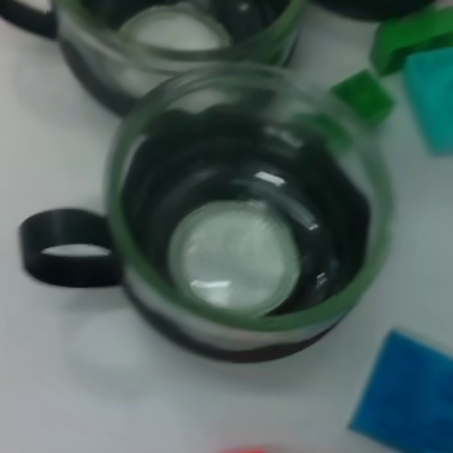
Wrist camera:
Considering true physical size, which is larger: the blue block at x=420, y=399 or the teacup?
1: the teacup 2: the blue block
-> 1
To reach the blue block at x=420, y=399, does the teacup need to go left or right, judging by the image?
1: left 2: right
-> 2
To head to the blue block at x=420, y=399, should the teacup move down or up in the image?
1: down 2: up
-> 1
